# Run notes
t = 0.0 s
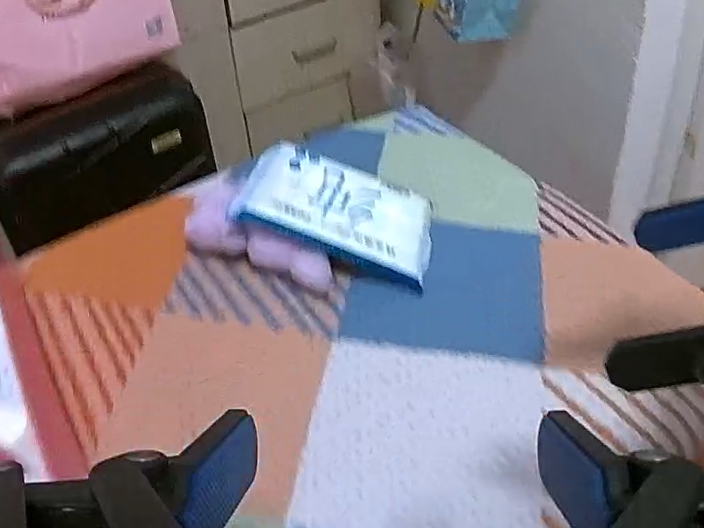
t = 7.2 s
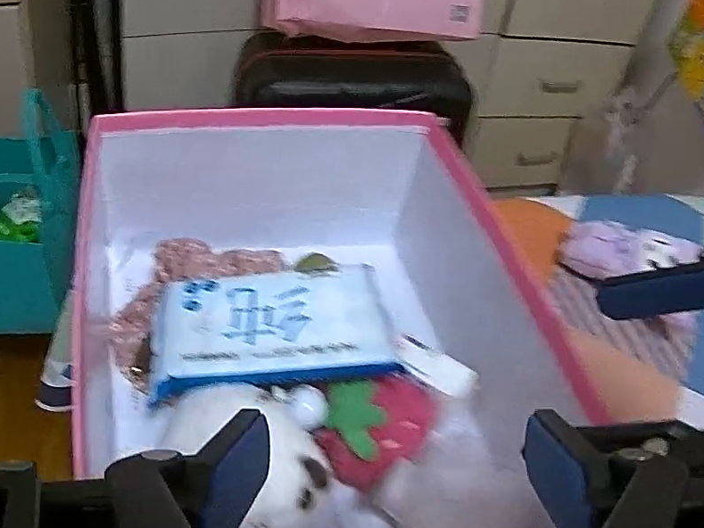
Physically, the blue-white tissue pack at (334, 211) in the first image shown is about 12.7 cm in length.
